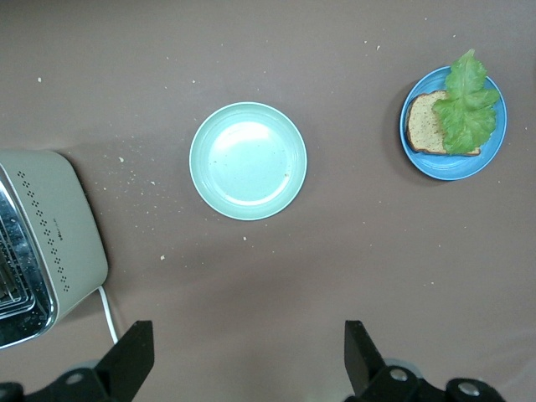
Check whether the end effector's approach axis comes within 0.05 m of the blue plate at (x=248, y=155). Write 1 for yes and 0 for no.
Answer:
0
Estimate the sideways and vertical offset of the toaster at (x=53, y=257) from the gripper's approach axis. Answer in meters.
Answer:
Aligning the claw with the toaster at (x=53, y=257) in the gripper frame takes 0.273 m to the left and 0.029 m down.
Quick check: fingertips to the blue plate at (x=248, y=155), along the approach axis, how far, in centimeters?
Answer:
41.2 cm forward.
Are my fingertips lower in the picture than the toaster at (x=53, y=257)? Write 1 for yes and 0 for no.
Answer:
1.
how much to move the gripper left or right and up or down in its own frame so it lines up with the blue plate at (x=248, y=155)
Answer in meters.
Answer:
The gripper should go 0.029 m to the left and 0.112 m up.
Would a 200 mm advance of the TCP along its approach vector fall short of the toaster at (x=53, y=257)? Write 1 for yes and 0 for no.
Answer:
1
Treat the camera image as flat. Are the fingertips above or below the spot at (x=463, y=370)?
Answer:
The fingertips appear above the spot at (x=463, y=370) in the camera image.
